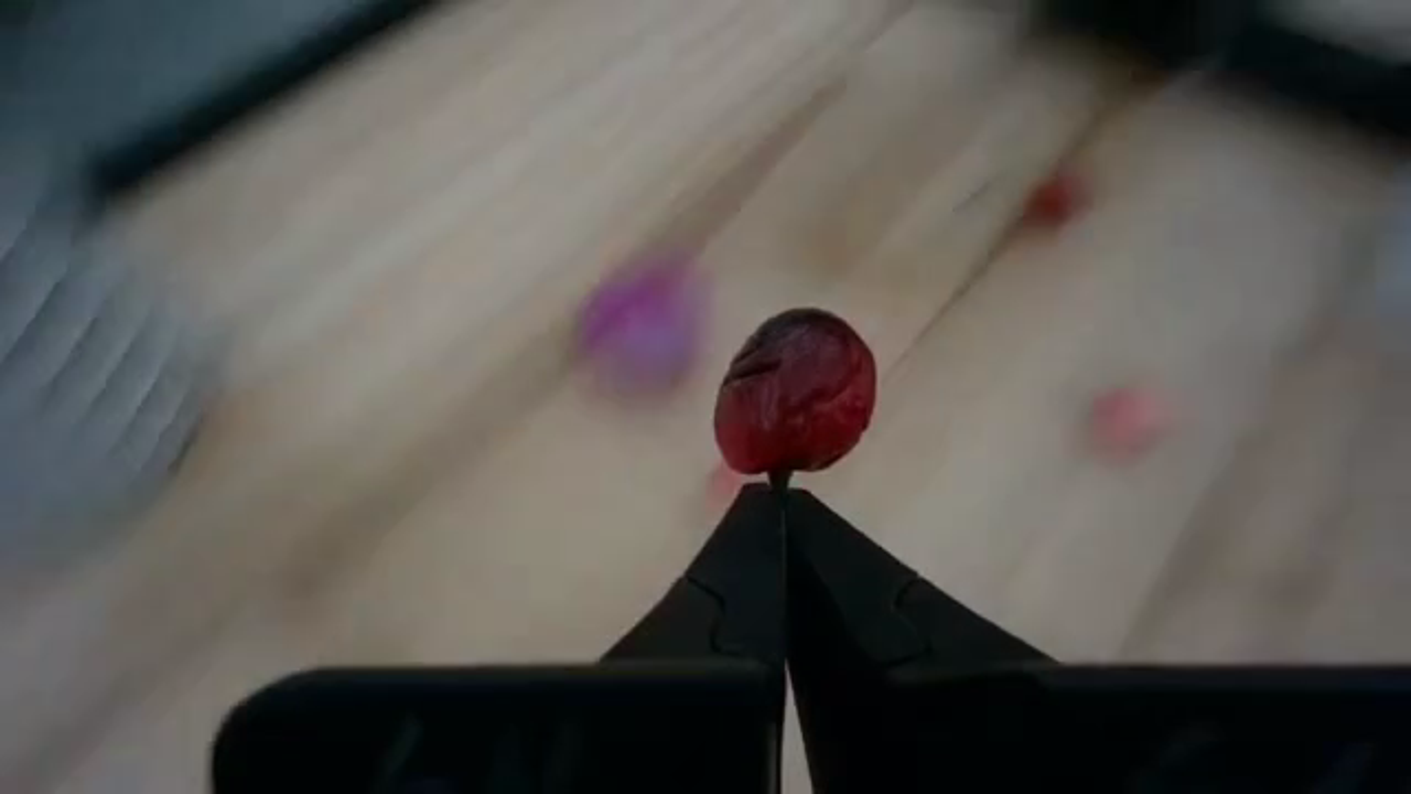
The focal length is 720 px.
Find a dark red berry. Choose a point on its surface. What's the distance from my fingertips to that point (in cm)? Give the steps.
Where the fingertips would meet: at (776, 528), depth ≈ 11.0 cm
Dark red berry: at (794, 391), depth ≈ 10.5 cm
Forward = object depth − fingertip depth = 10.5 − 11.0 = -0.5 cm
Right of the fingertips ≈ 0.2 cm
Down from the fingertips ≈ -2.1 cm
Total distance = √(forward² + right² + down²) = √((-0.5)² + 0.2² + (-2.1)²) = 2.2 cm
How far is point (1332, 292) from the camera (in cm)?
35.2
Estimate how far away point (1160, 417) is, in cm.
32.0
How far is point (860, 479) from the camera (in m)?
0.308
